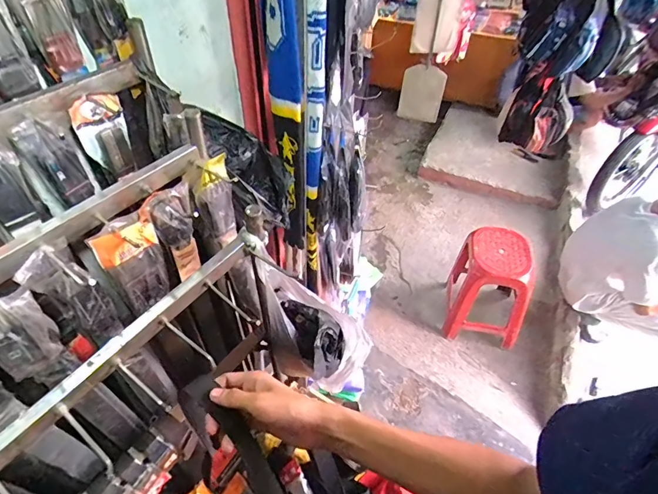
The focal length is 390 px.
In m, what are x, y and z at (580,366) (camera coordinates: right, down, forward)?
(1.173, 0.559, 1.836)

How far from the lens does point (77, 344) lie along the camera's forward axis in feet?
2.111

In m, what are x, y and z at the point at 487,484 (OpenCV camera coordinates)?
(0.163, 0.245, 0.405)

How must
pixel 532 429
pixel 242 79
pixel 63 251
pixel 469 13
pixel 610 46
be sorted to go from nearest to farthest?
1. pixel 63 251
2. pixel 242 79
3. pixel 532 429
4. pixel 610 46
5. pixel 469 13

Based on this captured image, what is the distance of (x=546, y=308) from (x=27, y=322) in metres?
2.052

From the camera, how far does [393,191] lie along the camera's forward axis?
104.01 inches

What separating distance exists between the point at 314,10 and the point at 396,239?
1.952m

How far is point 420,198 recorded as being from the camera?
2661 millimetres

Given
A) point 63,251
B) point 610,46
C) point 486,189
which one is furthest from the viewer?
point 486,189

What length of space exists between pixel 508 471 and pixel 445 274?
6.370 feet

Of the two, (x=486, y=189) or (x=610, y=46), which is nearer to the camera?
(x=610, y=46)

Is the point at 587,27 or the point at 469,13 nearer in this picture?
the point at 587,27

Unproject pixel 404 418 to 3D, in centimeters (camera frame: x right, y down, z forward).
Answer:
(29.6, 67.3, 154.3)

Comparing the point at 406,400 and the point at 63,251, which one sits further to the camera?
the point at 406,400

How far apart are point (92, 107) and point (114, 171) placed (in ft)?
0.309

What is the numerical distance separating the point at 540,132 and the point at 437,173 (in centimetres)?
79.8

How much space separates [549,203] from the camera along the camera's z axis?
250.0 centimetres

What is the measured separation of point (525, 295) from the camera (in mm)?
1658

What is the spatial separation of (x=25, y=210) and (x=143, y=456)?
0.418m

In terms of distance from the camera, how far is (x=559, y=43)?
1.813m

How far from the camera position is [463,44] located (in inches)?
94.72

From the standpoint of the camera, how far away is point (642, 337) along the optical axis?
6.108 feet

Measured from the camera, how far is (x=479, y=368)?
5.924ft
